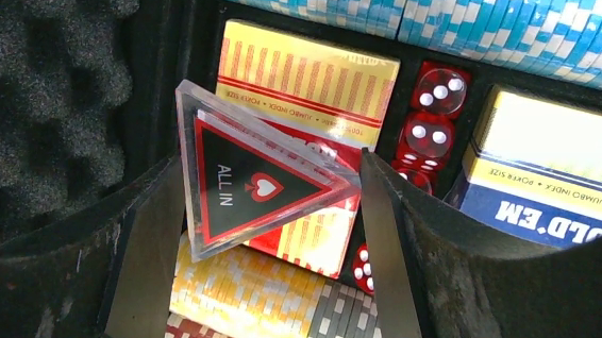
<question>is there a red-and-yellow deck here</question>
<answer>Yes.</answer>
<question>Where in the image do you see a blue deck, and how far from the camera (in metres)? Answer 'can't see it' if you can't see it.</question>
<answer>550,155, 0.13 metres</answer>
